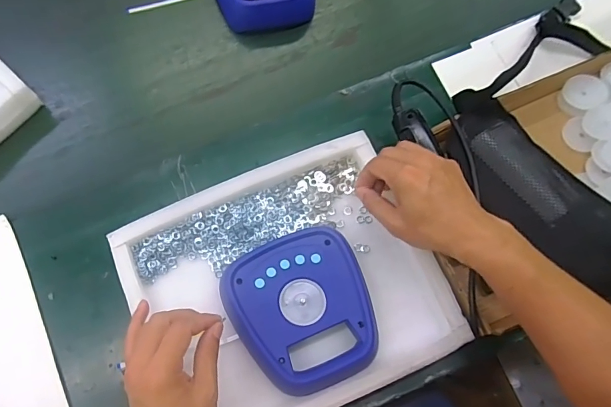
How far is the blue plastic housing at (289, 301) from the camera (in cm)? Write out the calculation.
Opposite edges: (271, 241), (331, 385)
Real size ≈ 18.2 cm
Size in the image = √((331 − 271)² + (385 − 241)²) = 156 px
Focal length ≈ 400 px
Distance from the camera = focal length × real size ÷ size in the image = 400 × 18.2 ÷ 156 = 46.7 cm
